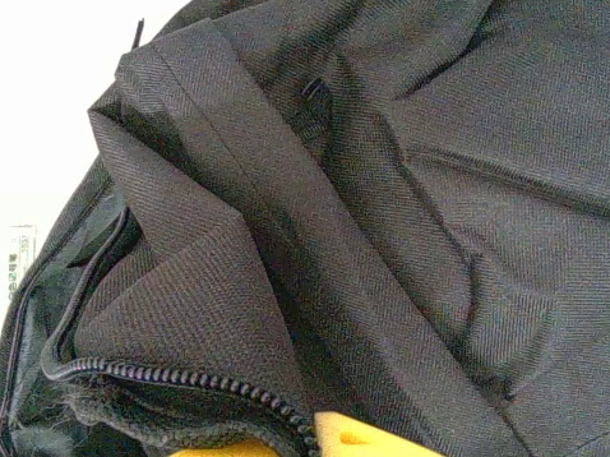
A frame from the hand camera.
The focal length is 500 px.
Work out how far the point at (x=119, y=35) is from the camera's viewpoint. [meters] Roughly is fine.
0.39 meters
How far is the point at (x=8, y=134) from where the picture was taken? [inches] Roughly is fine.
17 inches
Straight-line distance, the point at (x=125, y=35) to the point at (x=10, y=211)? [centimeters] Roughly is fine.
18 centimeters
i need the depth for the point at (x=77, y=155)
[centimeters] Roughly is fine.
40 centimeters
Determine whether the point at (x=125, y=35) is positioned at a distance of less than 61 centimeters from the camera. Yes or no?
yes
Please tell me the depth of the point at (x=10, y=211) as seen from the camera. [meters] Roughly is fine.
0.42 meters
